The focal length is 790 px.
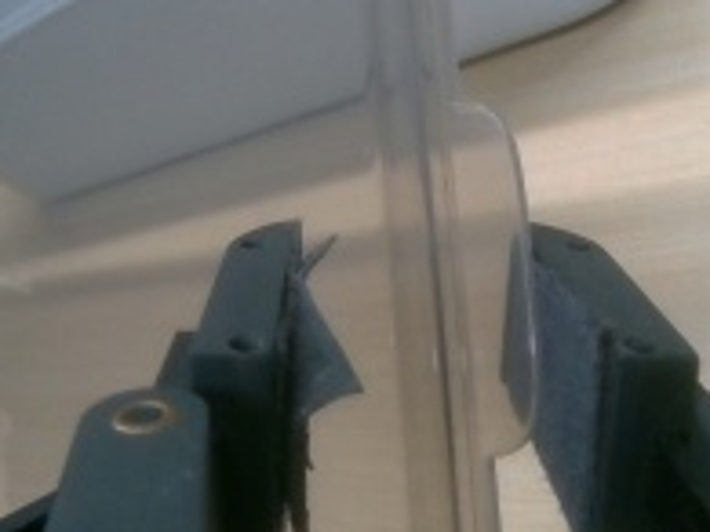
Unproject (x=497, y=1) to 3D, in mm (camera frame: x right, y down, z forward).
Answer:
(40, -75, 222)

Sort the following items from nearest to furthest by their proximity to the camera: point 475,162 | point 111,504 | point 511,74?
point 111,504 < point 475,162 < point 511,74

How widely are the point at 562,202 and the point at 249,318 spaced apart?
135mm

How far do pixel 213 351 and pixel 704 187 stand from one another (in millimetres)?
142

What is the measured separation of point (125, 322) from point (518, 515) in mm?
113

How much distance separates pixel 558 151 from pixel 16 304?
0.548 ft

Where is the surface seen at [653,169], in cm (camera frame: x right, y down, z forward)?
(7.1, -2.3, 18.9)

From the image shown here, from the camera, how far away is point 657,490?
0.245 feet

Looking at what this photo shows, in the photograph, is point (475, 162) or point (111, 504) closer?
point (111, 504)

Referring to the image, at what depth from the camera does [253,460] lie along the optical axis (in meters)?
0.08

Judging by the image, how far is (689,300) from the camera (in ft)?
0.55

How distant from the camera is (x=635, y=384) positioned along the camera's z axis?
0.07 metres

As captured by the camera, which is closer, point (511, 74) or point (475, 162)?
point (475, 162)

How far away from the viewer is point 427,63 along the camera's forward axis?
0.09 metres

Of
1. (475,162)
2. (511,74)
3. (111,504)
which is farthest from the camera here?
(511,74)

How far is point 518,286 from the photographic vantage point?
91mm

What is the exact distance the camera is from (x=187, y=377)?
0.258ft

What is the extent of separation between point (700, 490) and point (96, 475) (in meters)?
0.05

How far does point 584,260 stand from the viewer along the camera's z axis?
0.298 ft

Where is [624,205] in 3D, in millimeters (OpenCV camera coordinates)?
(63, -14, 187)

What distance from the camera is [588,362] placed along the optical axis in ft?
0.26
